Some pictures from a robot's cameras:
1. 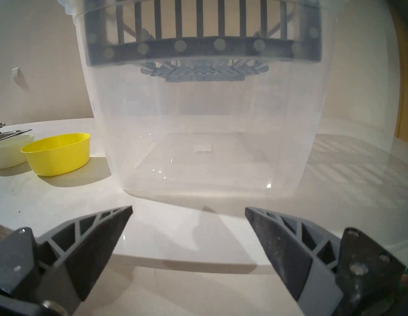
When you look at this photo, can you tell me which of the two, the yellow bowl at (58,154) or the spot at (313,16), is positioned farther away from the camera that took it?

The yellow bowl at (58,154) is deeper.

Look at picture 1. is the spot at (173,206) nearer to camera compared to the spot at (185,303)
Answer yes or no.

no

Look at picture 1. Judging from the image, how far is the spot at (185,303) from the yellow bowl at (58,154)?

About 25.8 centimeters.

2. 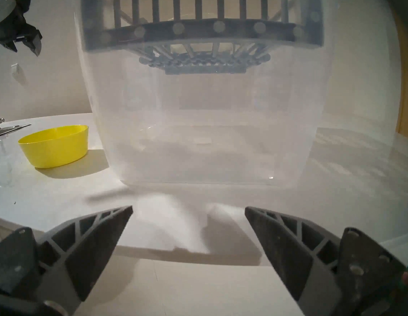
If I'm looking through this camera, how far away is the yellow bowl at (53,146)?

Roughly 21.8 centimeters.

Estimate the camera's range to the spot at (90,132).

Estimated at 46.2 centimeters.

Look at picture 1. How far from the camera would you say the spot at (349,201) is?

Its depth is about 19.5 centimeters.

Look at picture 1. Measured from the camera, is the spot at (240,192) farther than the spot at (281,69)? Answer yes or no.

yes

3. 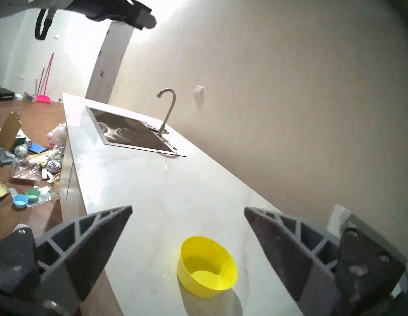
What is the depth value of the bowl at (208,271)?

33.8 centimeters.

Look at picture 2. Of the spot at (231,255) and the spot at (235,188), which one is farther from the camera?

That would be the spot at (235,188).

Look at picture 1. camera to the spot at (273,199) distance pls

Roughly 20.2 centimeters from the viewpoint.

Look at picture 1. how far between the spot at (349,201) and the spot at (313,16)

Roughly 20.5 centimeters in a straight line.

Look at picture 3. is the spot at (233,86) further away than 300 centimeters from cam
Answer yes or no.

no

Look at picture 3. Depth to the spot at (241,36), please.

Roughly 133.7 centimeters.

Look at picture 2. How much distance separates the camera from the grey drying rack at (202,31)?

Maybe 13.2 centimeters.

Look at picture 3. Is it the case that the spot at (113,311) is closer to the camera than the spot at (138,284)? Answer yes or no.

yes

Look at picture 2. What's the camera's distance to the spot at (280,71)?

14.5 centimeters from the camera.

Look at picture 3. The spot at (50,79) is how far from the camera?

296.2 centimeters, roughly.

